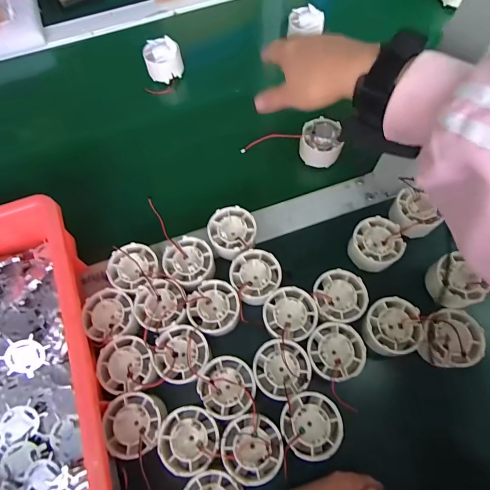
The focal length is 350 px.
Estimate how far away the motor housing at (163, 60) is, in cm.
50.6
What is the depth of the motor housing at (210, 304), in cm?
35.3
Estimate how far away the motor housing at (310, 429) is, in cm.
31.0
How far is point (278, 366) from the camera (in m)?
0.317
